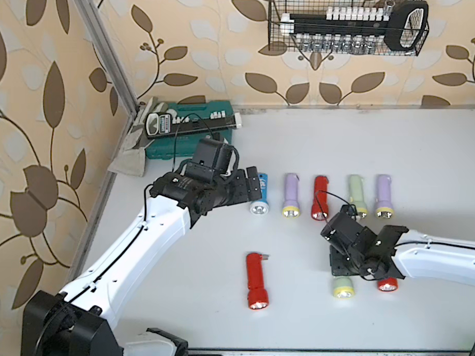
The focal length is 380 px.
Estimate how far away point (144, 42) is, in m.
1.080
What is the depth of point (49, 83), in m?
0.852
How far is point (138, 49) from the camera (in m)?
1.096
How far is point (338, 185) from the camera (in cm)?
103.0
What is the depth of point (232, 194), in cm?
72.8
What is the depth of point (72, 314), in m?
0.435
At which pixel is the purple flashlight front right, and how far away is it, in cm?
(384, 209), 96.1 cm
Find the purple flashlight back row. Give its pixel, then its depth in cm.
(291, 209), 96.8 cm
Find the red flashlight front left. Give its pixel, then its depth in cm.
(258, 297), 82.4 cm
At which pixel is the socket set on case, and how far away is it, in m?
(155, 125), 1.096 m
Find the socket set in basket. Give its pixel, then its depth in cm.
(402, 25), 84.8 cm
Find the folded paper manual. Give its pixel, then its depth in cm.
(131, 161), 109.3 cm
